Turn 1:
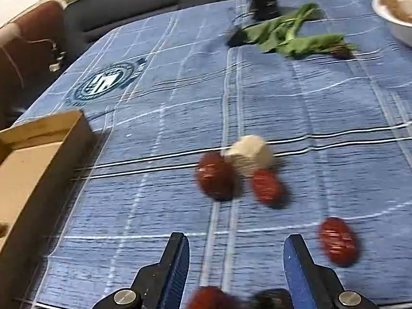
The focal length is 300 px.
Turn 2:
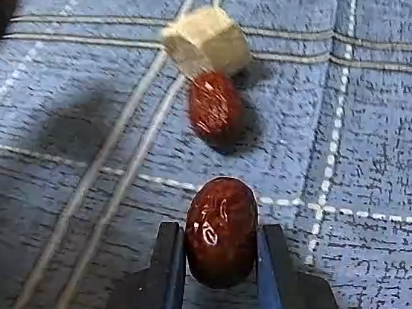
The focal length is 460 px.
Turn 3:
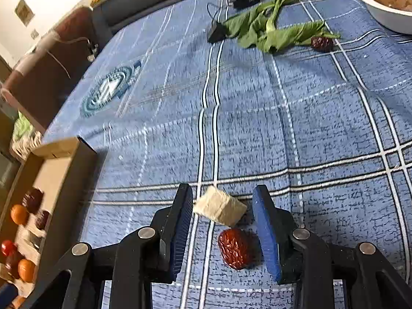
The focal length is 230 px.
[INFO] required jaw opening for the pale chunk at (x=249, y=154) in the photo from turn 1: 1.2 in
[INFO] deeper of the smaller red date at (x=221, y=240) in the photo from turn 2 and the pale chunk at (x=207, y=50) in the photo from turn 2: The pale chunk
